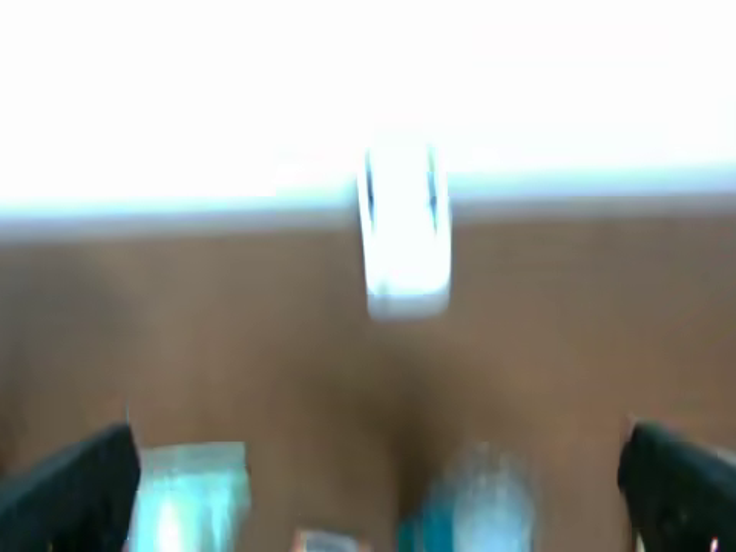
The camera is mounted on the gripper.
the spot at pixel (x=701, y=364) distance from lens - 48.8 cm
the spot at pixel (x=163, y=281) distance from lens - 53.5 cm
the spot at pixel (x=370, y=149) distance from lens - 56.9 cm
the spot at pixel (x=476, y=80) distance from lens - 51.9 cm
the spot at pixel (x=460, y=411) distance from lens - 44.7 cm
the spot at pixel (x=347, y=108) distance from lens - 53.1 cm
